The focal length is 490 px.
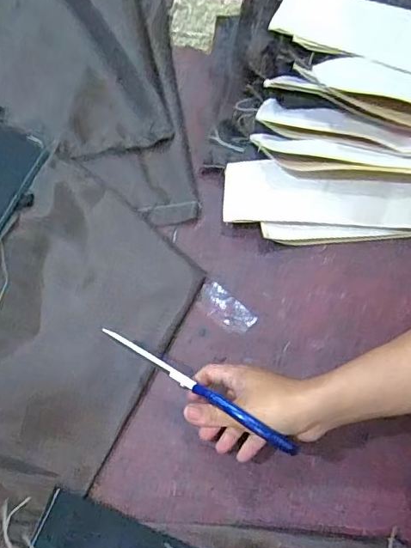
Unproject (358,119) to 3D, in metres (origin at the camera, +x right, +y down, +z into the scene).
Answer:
(0.174, -0.169, 0.619)

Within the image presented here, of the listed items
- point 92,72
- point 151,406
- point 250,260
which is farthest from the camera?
point 92,72

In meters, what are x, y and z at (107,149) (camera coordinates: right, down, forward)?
(-0.124, -0.150, 0.650)

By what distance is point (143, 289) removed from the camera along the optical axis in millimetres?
588

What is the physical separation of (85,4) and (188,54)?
147mm

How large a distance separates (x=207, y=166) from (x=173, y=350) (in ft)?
0.770

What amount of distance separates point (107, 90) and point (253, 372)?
419mm

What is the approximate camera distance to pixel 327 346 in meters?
0.562

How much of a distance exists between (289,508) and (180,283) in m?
0.280

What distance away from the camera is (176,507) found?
1.607 ft

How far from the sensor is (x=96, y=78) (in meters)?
0.674

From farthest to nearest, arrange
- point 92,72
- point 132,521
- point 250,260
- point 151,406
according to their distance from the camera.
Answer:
point 92,72
point 250,260
point 151,406
point 132,521

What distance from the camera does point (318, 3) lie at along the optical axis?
0.670m

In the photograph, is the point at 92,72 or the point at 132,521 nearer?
the point at 132,521

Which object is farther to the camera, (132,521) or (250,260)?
(250,260)

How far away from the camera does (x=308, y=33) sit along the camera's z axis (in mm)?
656

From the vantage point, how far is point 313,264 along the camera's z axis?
60.3 centimetres

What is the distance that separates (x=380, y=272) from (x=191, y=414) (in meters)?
0.301

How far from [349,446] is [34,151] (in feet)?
1.682

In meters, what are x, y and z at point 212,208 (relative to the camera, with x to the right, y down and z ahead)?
(0.007, -0.074, 0.627)

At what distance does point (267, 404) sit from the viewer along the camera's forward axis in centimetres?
41.3

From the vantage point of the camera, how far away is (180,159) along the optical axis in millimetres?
649
